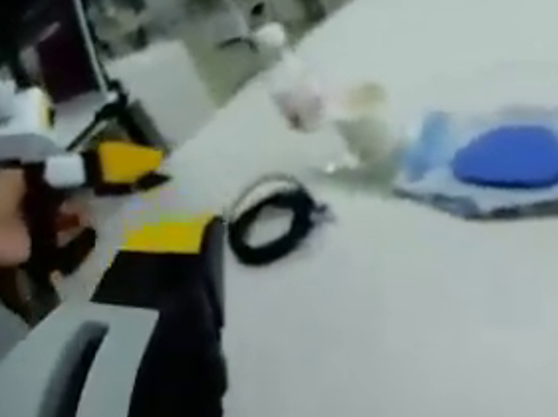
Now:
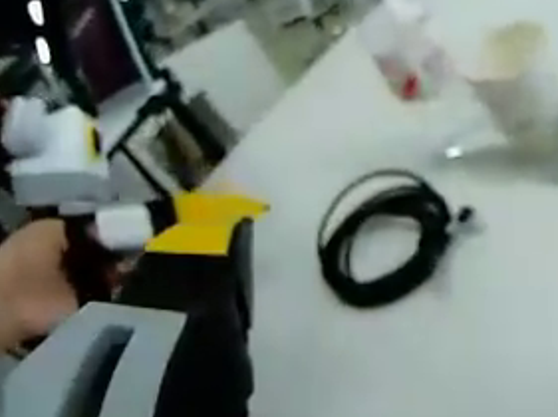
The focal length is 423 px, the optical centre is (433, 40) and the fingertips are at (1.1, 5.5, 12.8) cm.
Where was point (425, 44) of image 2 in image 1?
[309, 92]
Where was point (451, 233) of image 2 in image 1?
[312, 220]
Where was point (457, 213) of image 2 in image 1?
[318, 207]
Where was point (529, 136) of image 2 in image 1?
[373, 161]
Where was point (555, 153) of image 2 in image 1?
[388, 175]
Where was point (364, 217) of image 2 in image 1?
[260, 207]
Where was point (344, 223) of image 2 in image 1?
[248, 211]
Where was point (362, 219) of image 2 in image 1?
[259, 209]
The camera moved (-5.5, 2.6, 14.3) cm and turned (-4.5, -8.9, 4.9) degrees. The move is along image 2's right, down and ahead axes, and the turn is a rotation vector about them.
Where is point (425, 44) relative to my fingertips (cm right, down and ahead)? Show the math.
In image 1: (309, 92)
Lens distortion: too large to triangulate
Depth: about 30.2 cm
Right of the camera = (x - centre x) * depth / focal length = (425 - 433) * 30.2 / 423 = -0.6 cm
Down from the camera = (y - centre y) * depth / focal length = (44 - 40) * 30.2 / 423 = 0.3 cm
From the fingertips = (right, down, depth) - fingertips = (-0.6, 0.3, 30.2) - (1.1, 5.5, 12.8) = (-1.7, -5.2, 17.4) cm
Is that point where the fingertips would close? no
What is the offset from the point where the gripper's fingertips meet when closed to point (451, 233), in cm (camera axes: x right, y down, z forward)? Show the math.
In image 1: (312, 220)
Lens distortion: too large to triangulate
Depth: about 25.8 cm
Right of the camera: about 1.2 cm
Down from the camera: about 12.7 cm
From the fingertips = (right, down, depth) - fingertips = (1.2, 12.7, 25.8) - (1.1, 5.5, 12.8) = (0.1, 7.2, 13.0) cm
Is that point where the fingertips would close? no
